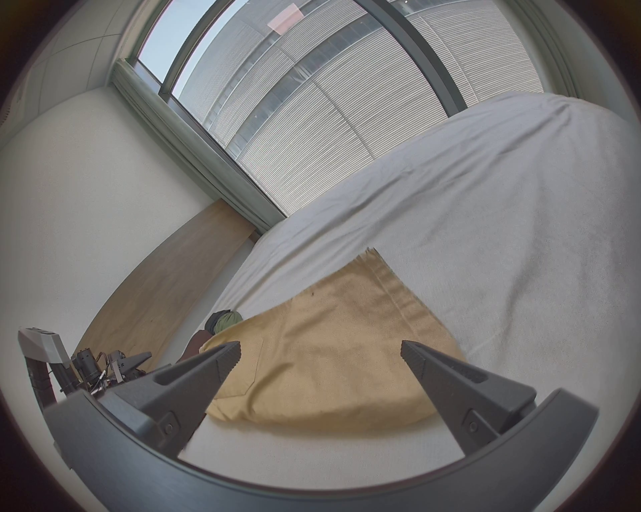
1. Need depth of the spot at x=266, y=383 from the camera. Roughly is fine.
21 centimeters
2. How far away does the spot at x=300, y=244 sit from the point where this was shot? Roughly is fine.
57 centimeters
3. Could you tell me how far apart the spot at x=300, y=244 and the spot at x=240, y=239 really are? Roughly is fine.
87 centimeters
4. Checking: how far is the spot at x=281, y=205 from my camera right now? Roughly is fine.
132 centimeters
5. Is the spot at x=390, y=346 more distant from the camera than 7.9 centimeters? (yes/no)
yes
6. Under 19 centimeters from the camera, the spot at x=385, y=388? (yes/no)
yes
